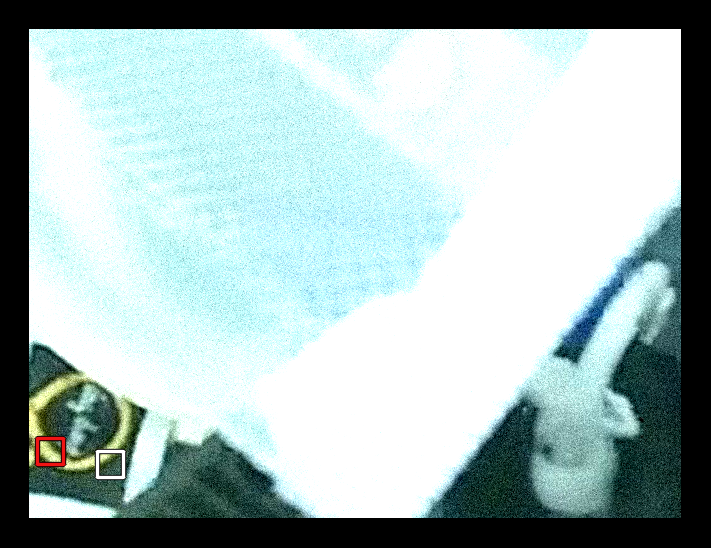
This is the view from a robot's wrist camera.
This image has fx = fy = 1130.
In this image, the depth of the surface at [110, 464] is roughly 13.4 centimetres.
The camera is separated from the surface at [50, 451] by 13.5 centimetres.
